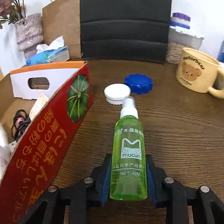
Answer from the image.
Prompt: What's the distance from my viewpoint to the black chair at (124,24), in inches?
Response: 9.5 inches.

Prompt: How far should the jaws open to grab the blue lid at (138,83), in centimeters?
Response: 5.2 centimeters.

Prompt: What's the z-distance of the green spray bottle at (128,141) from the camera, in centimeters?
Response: 10.6 centimeters.

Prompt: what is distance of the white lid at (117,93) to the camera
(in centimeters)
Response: 18.1 centimeters.

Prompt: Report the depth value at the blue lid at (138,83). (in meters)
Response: 0.202 meters.

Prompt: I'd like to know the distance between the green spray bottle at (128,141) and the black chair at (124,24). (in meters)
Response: 0.312 meters.

